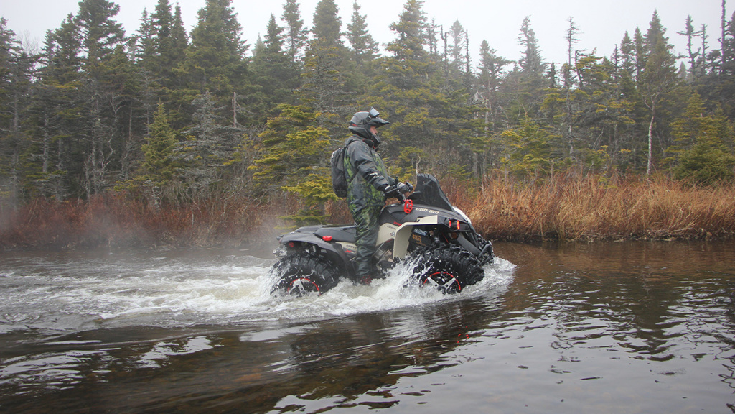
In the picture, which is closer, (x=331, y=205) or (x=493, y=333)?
(x=493, y=333)

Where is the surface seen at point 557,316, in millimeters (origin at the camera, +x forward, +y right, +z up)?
(3949, 1688, -973)

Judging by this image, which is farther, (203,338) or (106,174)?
(106,174)

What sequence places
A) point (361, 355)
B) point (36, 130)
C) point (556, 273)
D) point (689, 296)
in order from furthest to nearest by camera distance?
point (36, 130)
point (556, 273)
point (689, 296)
point (361, 355)

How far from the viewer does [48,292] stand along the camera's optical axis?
18.9 feet

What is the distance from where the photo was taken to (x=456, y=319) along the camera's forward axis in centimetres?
404

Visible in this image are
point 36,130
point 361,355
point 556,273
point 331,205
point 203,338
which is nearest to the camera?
point 361,355

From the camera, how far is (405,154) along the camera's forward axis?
1011 inches

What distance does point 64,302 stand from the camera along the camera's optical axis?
516 centimetres

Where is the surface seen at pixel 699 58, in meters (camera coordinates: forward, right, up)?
(53.47, 39.97, 17.84)

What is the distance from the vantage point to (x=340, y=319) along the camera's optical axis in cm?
426

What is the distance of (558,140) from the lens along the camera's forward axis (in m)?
29.6

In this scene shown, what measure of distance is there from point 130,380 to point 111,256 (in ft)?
30.9

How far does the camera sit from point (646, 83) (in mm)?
36656

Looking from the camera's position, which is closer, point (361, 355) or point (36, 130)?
point (361, 355)

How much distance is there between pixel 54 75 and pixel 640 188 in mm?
34285

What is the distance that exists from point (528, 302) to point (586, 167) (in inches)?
683

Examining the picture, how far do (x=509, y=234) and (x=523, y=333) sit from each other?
23.3 feet

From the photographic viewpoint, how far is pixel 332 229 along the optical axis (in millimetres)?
5531

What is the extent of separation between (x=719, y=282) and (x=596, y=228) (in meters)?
4.84

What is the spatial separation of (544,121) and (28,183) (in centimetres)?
3283

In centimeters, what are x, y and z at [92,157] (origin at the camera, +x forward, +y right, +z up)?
(2856, -1770, 316)

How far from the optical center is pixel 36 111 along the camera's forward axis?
27.8 meters
